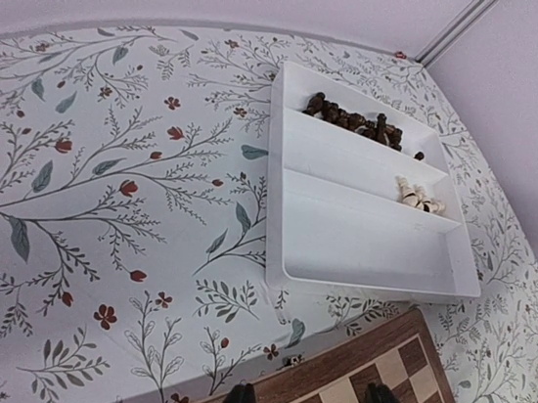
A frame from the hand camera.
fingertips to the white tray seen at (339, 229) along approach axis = 24.3cm
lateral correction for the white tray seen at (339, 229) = Right
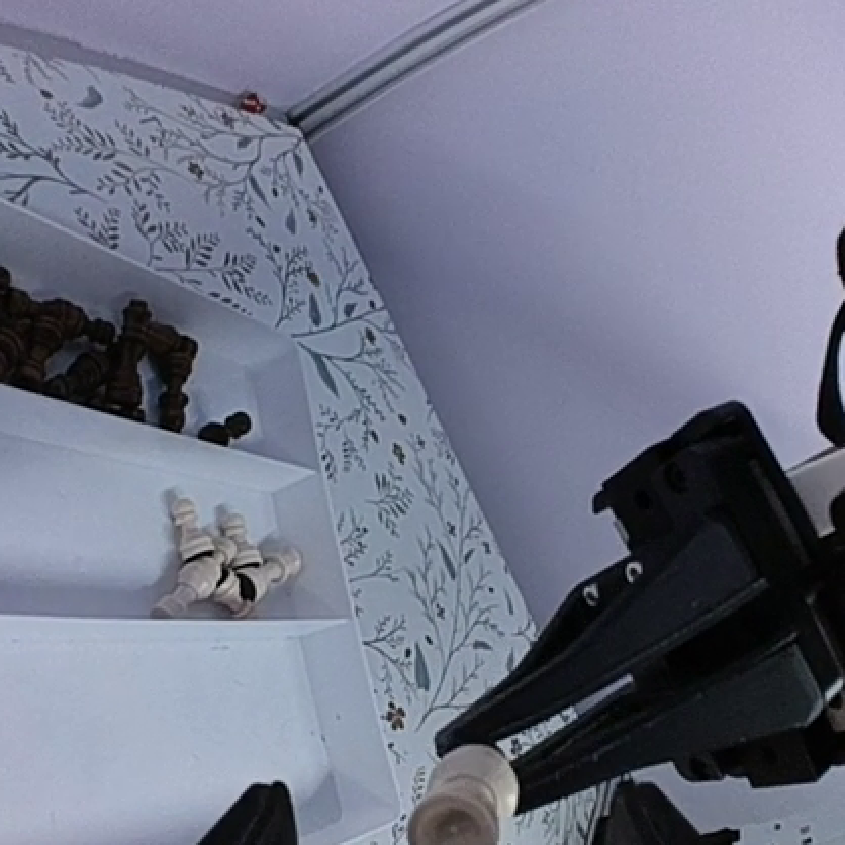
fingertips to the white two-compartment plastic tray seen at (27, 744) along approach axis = 7.0cm
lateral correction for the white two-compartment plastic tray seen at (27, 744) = Left
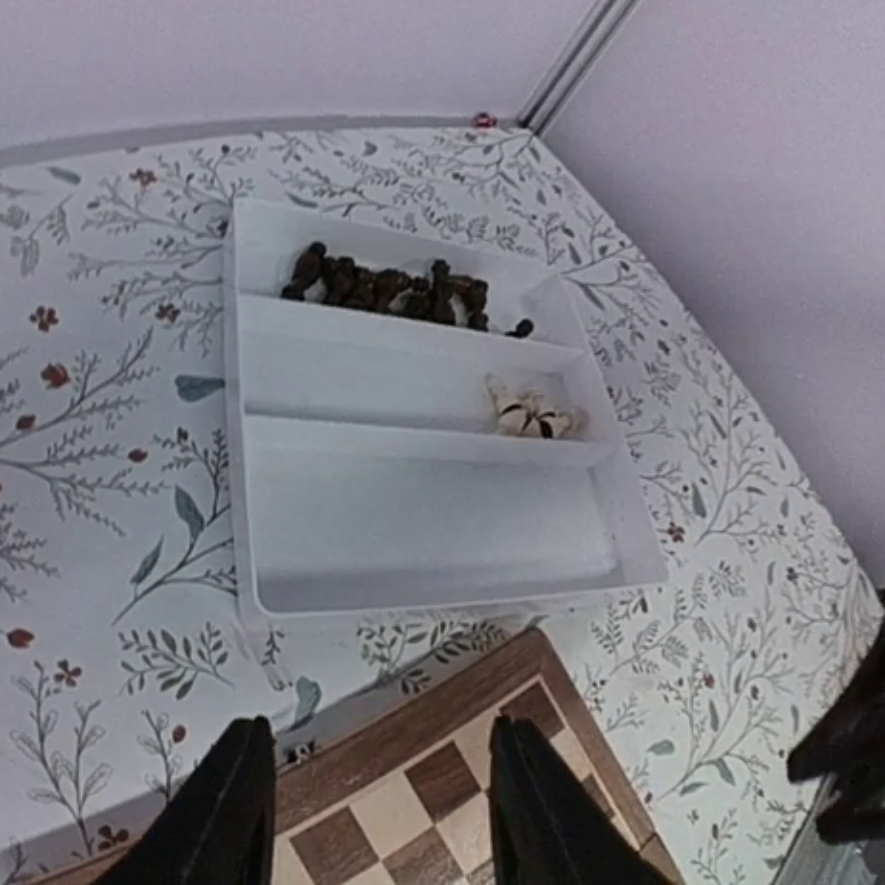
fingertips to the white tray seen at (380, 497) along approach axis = 24.7cm
